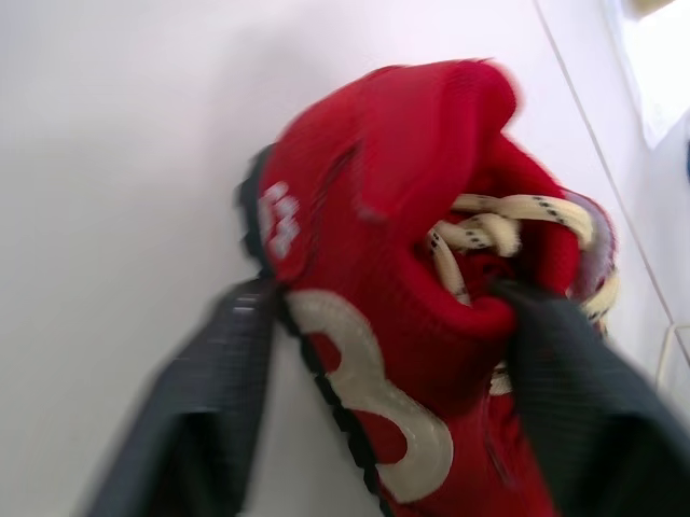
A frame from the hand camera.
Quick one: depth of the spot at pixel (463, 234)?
roughly 0.091 metres
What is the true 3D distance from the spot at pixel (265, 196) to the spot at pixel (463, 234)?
roughly 0.047 metres
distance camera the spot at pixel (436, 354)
roughly 0.079 metres
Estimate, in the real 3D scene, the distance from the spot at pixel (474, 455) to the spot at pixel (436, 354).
roughly 0.030 metres
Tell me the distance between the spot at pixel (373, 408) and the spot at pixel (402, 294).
roughly 0.030 metres
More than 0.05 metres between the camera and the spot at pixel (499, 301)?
yes
